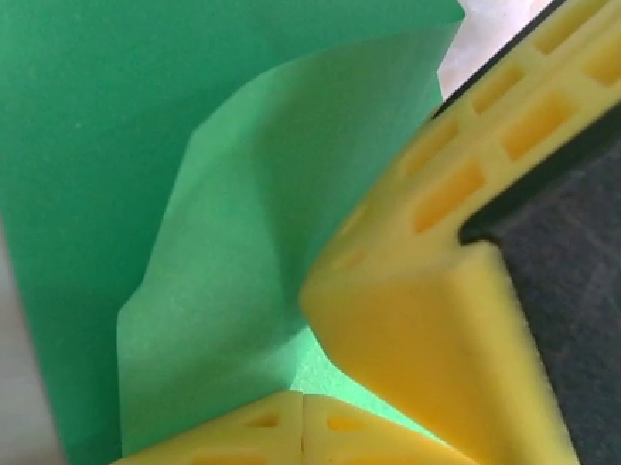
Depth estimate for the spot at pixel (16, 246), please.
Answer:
From the viewpoint of this photo, the spot at pixel (16, 246) is 0.070 m away.
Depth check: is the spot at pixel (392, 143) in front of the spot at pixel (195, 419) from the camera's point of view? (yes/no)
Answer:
no
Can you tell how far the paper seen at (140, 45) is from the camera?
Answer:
The camera sees the paper seen at (140, 45) at a depth of 0.082 m.
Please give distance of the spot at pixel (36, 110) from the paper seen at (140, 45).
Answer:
The direct distance between the spot at pixel (36, 110) and the paper seen at (140, 45) works out to 0.019 m.
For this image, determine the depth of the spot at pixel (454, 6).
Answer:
The spot at pixel (454, 6) lies at roughly 0.132 m from the camera.
